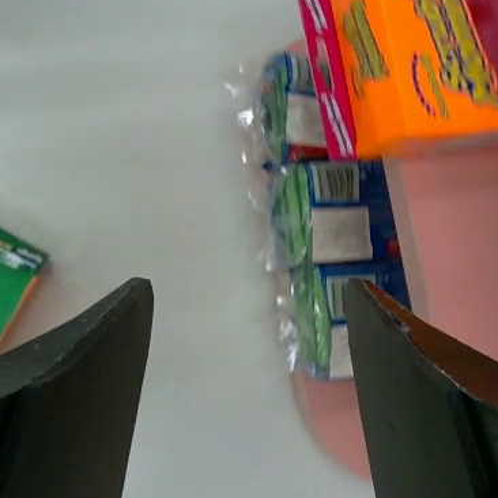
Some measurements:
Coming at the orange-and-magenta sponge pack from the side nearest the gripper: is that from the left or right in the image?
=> left
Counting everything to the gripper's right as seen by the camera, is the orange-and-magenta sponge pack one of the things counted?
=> yes
